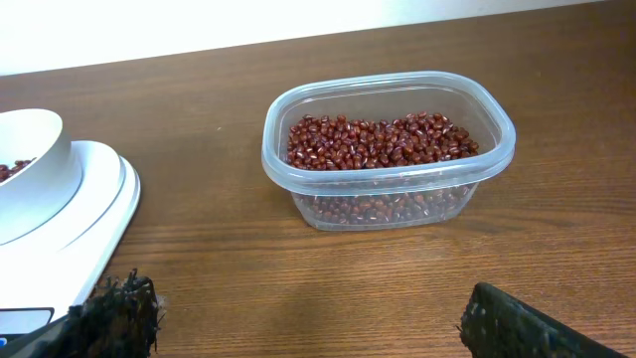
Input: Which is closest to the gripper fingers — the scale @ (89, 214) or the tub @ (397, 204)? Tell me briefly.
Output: The tub — that one's closer.
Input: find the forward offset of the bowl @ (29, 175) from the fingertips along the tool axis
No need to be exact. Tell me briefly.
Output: 0.11 meters ahead.
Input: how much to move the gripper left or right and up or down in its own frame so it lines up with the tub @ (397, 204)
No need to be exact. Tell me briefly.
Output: The gripper should go 0.05 meters right and 0.03 meters down.
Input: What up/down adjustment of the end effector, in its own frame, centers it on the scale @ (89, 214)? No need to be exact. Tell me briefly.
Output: It's 0.05 meters down in the gripper's frame.
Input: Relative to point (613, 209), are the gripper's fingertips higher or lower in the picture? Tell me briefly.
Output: The gripper's fingertips are lower in the picture.
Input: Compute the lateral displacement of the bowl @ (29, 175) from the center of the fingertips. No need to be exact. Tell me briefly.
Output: About 0.18 meters left.
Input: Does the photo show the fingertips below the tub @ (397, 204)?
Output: Yes.
